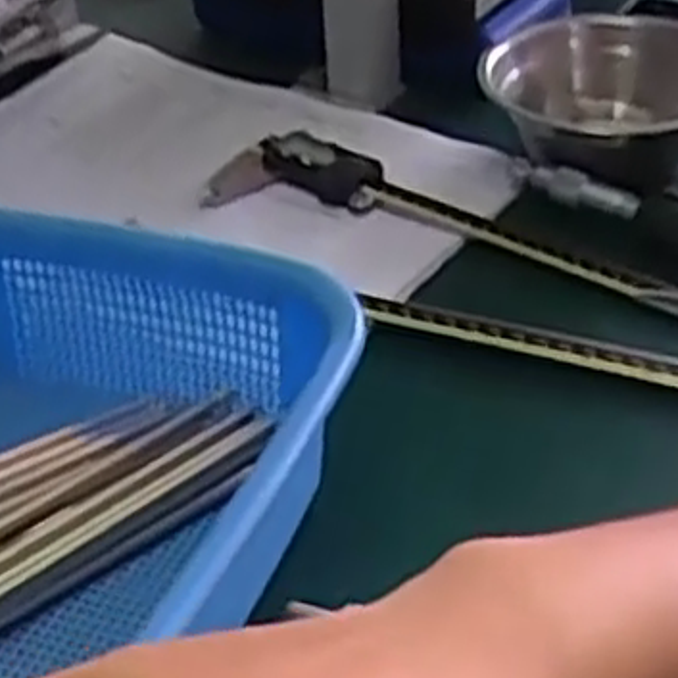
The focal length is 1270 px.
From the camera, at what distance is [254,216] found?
0.631m

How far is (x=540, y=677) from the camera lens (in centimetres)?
22.0

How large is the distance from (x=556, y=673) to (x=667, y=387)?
0.915ft

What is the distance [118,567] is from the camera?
0.429 metres

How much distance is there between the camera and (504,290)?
567 millimetres

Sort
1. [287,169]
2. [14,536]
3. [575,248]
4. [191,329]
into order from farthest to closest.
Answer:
[287,169]
[575,248]
[191,329]
[14,536]

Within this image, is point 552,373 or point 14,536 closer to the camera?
point 14,536

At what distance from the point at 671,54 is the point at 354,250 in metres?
0.198

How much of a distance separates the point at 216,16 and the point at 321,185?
185 millimetres

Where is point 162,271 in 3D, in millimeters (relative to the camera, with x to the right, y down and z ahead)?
(-64, -24, 465)

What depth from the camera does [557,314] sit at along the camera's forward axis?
54.6cm

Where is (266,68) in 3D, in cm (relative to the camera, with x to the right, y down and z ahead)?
(-4.2, -15.9, 75.7)

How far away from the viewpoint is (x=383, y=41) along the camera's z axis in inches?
26.42

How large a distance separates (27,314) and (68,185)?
21.4cm

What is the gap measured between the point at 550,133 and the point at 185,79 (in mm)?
233

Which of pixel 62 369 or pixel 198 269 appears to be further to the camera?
pixel 62 369

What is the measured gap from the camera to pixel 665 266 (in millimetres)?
540

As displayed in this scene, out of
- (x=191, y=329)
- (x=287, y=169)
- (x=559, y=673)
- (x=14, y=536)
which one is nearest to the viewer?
(x=559, y=673)

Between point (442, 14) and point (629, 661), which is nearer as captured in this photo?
point (629, 661)

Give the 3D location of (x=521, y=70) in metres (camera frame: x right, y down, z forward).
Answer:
(0.092, -0.135, 0.639)

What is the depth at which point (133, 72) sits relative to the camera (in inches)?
28.49

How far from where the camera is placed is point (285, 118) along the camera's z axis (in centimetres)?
69.7

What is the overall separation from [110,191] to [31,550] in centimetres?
32.2
